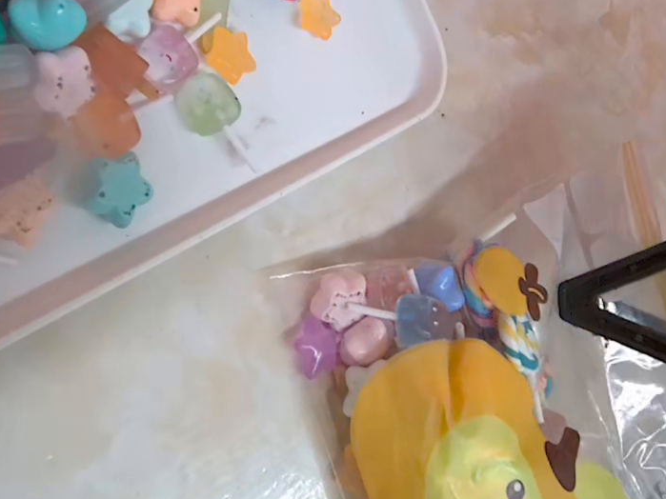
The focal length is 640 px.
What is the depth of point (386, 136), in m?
0.282
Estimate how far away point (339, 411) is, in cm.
25.5
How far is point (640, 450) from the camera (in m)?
0.261
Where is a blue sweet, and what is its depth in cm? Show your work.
Position in the image: (45, 15)
Opposite edges: (10, 19), (86, 19)
Apparent span = 86 - 10 = 76 px
Real span: about 2.2 cm
Depth = focal length * real span / apparent span = 640 * 2.2 / 76 = 18.5 cm
